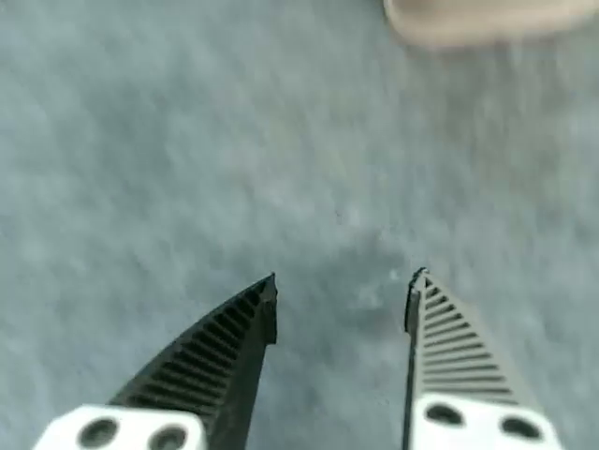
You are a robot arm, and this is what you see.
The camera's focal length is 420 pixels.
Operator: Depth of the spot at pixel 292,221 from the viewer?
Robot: 14.4 cm.
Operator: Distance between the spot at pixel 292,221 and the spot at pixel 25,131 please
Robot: Estimated: 12.2 cm.
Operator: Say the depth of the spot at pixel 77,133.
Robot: Roughly 17.0 cm from the viewpoint.
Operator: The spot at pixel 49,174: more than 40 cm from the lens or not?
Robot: Nope.
